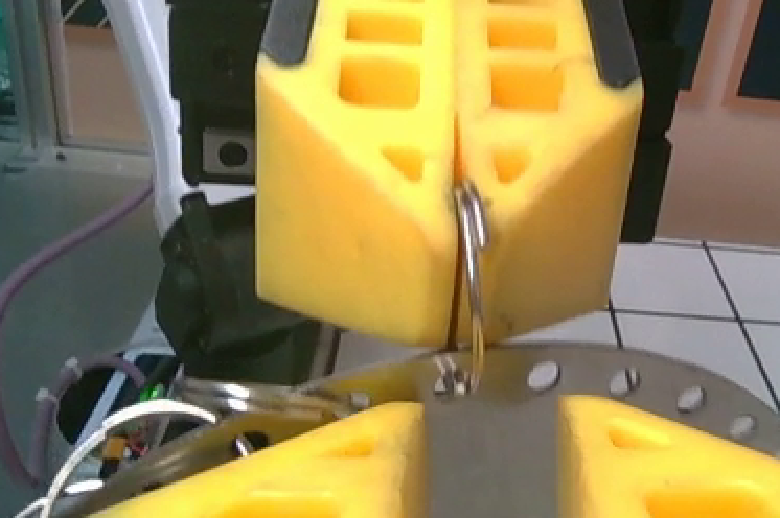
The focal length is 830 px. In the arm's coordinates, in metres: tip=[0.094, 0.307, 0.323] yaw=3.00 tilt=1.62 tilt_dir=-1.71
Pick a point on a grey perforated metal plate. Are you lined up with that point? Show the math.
Grey perforated metal plate: pixel (645, 387)
Spot straight below the gripper: (492, 442)
Gap right in the image ≈ 0.020 m
Gap up in the image ≈ 0.011 m
Image right, in the arm's axes = (cos(yaw), sin(yaw)) = (cos(3.00), sin(3.00)) = (-0.990, 0.141)
Image up, in the arm's axes = (-sin(yaw), cos(yaw)) = (-0.141, -0.990)
Move = gap right × image right + gap up × image up = 0.020 × (-0.990, 0.141) + 0.011 × (-0.141, -0.990) = (-0.021, -0.008) m
Goal = tip + move = (0.094, 0.307) + (-0.021, -0.008) = (0.073, 0.299) m
Distance to move = √((-0.021)² + (-0.008)²) = 0.022 m
Lined up (within 0.02 m)? 0.022 ≥ 0.02, so no
